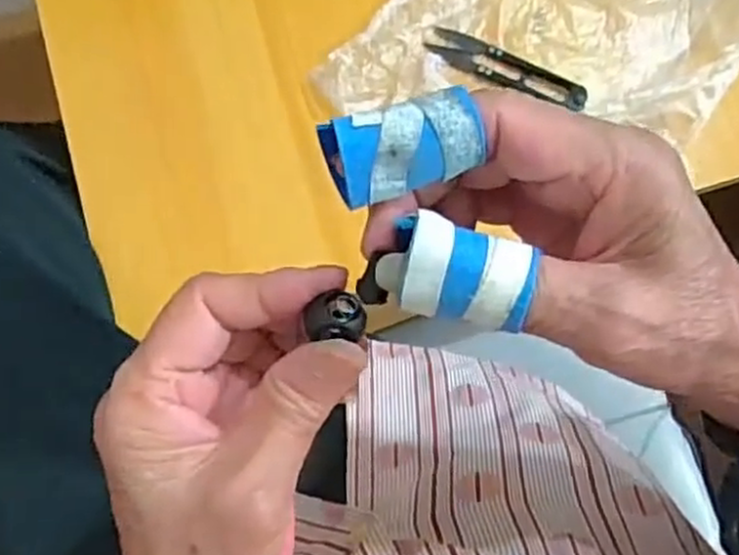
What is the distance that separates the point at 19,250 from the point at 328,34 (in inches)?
8.77

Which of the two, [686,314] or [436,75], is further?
[436,75]

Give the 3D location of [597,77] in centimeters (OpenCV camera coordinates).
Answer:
(14.3, -12.5, 46.0)

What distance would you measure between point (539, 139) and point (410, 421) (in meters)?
0.239

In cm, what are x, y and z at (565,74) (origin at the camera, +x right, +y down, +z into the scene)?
(12.3, -12.7, 46.2)

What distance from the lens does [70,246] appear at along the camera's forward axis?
0.431m

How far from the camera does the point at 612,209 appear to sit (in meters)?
0.193

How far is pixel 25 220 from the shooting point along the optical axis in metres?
0.427

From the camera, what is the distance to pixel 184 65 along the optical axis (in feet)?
1.519

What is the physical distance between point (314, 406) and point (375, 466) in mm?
173

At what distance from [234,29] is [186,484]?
337mm

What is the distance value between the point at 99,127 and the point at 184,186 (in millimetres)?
65

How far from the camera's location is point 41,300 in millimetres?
425

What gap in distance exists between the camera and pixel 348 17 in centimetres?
46.8

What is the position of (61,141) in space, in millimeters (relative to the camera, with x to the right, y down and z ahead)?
(-184, -82, 452)

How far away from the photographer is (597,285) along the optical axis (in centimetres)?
19.5

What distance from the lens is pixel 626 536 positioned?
1.050 feet

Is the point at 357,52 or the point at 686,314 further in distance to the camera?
the point at 357,52

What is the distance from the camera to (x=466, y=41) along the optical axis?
464 mm

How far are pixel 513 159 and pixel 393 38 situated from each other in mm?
292
